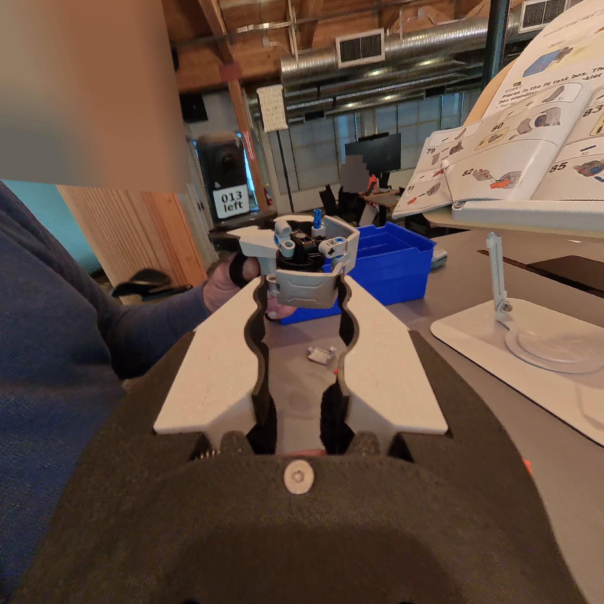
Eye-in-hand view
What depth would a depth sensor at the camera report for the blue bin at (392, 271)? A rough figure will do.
42 cm
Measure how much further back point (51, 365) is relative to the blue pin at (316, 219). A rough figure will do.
5 cm
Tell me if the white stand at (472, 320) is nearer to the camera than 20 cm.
no
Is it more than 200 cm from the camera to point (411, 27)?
yes
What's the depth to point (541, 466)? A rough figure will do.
20 cm
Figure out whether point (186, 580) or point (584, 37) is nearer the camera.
point (186, 580)
